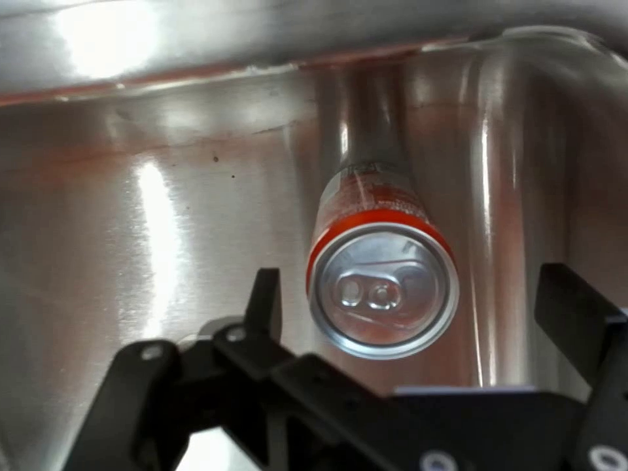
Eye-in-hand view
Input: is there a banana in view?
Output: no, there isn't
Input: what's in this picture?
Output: a drink can with a red rim stands in a shiny metal basin, with black gripper parts along the bottom of the view.
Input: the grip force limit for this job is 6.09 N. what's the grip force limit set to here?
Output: the grip force limit is 6.09 N.
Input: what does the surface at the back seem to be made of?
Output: shiny metal
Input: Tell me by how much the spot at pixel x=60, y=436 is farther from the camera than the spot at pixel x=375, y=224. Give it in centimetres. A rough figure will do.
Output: 17 cm
